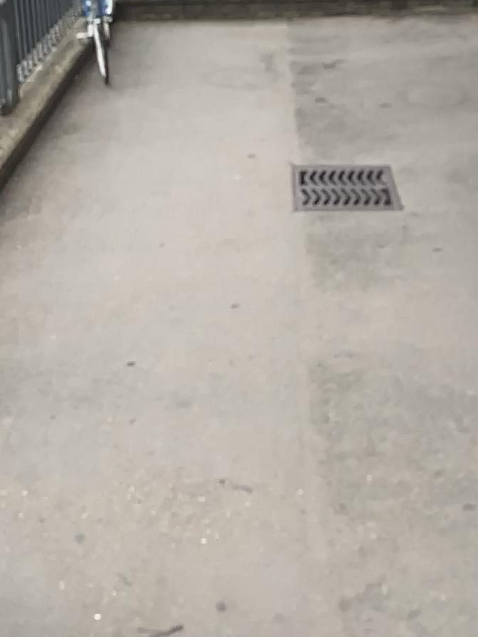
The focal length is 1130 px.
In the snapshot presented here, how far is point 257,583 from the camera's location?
7.73 ft

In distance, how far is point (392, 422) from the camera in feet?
9.61

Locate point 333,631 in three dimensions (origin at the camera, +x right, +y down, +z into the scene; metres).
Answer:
(0.18, 0.60, 2.23)

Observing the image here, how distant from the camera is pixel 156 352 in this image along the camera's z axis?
3285mm

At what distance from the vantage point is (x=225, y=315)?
11.5 ft

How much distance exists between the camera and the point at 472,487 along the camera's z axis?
2.67 meters

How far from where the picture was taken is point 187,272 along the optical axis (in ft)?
12.5

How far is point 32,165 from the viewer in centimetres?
489

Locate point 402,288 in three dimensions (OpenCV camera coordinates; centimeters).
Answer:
(53, -10, 368)

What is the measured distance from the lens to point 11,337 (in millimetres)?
3389

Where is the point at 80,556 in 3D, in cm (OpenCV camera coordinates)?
(-34, 51, 243)

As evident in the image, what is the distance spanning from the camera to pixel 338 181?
15.1 feet
